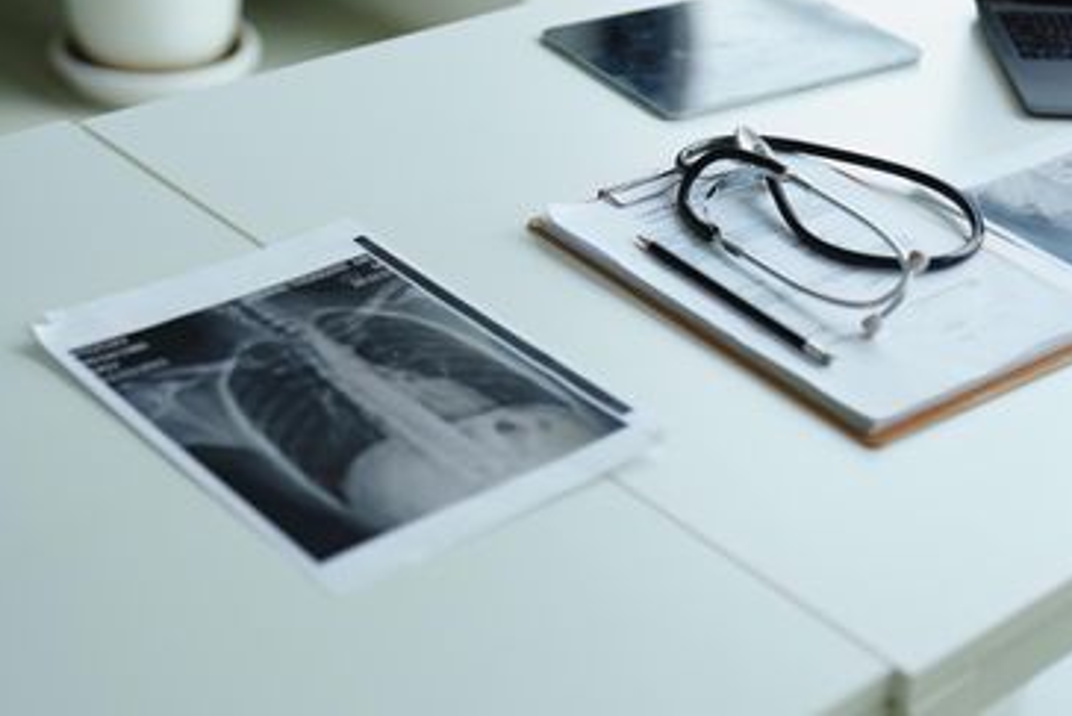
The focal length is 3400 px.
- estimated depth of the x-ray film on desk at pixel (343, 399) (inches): 74.8
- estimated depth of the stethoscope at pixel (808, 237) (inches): 80.4
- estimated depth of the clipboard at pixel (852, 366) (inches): 76.3
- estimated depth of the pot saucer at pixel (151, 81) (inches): 140.9
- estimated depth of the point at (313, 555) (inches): 70.2
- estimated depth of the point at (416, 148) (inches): 85.3
